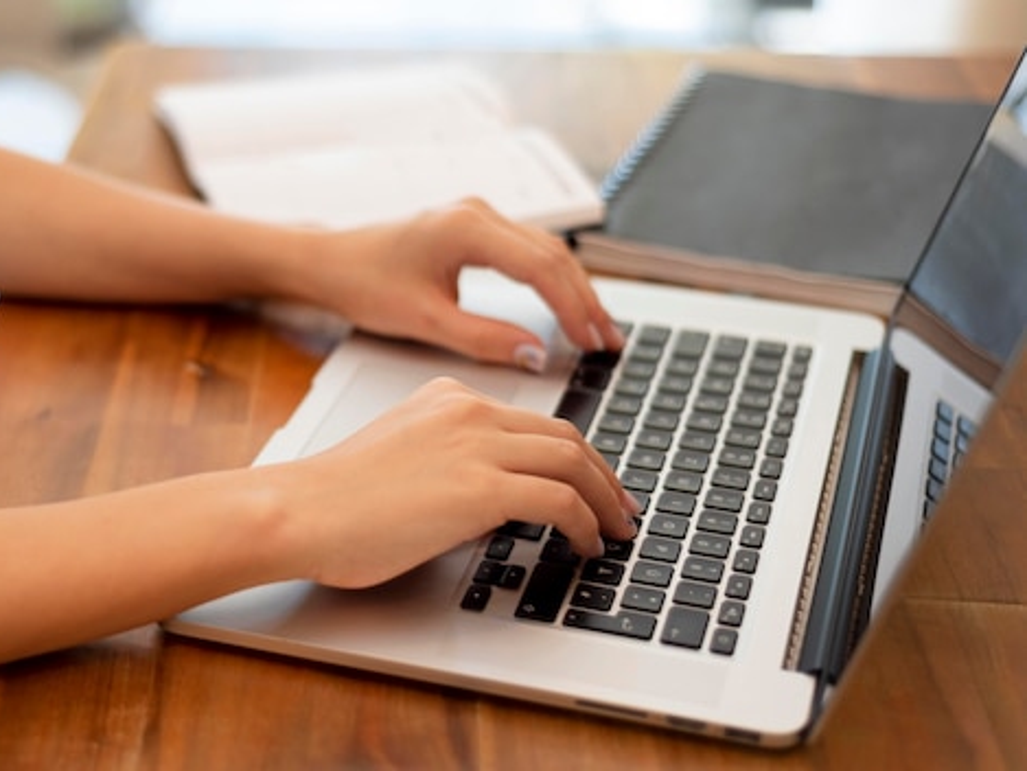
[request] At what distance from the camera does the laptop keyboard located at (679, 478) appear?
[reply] 1.138 m or so.
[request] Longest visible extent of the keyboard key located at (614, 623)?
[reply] Around 0.035 m long.
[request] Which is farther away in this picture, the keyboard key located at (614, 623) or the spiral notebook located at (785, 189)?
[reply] The spiral notebook, by depth.
